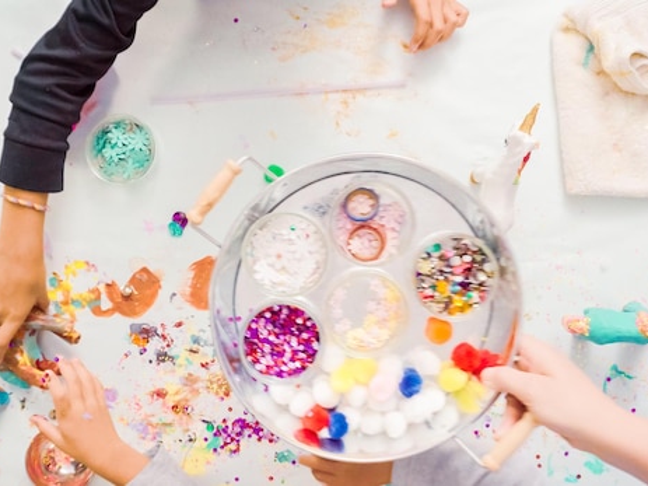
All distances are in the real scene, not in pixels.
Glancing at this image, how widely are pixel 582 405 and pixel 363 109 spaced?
0.48m

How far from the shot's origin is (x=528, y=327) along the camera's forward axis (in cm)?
92

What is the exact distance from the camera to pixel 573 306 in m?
0.92

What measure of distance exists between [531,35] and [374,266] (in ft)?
1.32

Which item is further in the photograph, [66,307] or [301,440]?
[66,307]

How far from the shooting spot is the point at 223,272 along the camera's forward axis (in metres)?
0.75

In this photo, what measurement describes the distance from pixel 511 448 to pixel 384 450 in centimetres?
16

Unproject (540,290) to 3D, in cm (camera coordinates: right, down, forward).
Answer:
(29, 6, 92)

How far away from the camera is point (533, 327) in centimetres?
92

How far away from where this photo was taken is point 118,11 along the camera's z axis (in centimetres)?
75

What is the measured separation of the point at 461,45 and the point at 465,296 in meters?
0.36

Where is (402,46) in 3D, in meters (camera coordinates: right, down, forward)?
(0.11, -0.27, 0.92)

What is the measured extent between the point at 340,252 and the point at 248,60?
31 centimetres

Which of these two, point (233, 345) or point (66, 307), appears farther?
point (66, 307)

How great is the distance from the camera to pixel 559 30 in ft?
3.02

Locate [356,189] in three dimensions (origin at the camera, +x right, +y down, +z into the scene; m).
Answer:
(0.04, -0.06, 0.80)

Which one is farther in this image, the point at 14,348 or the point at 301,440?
the point at 14,348

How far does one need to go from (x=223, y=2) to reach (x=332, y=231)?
1.21ft

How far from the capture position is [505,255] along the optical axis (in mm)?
721

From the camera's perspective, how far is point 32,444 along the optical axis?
907mm

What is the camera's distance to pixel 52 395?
82 cm
